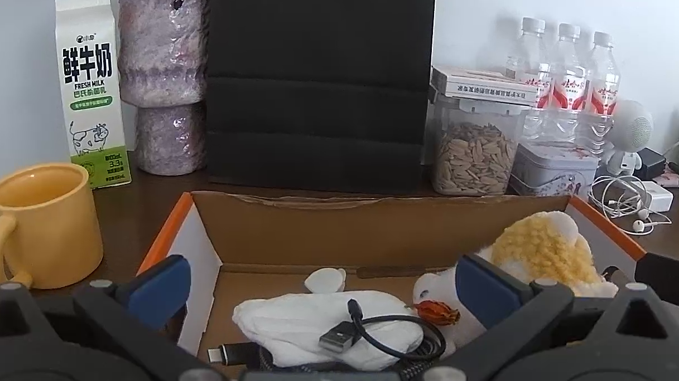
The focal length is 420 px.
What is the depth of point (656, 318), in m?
0.064
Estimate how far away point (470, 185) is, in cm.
48.4
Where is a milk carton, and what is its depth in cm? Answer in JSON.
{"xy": [86, 24], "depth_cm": 39.7}
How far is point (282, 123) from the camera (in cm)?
47.9
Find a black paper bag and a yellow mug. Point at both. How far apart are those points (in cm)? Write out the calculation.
Black paper bag: at (321, 14), depth: about 44.0 cm
Yellow mug: at (46, 230), depth: about 26.0 cm
Gap across the image: about 29.6 cm
Depth gap = 44.0 - 26.0 = 18.0 cm
Straight-line distance = sqrt(gap across the image^2 + depth gap^2) = sqrt(29.6^2 + 18.0^2) = 34.6 cm
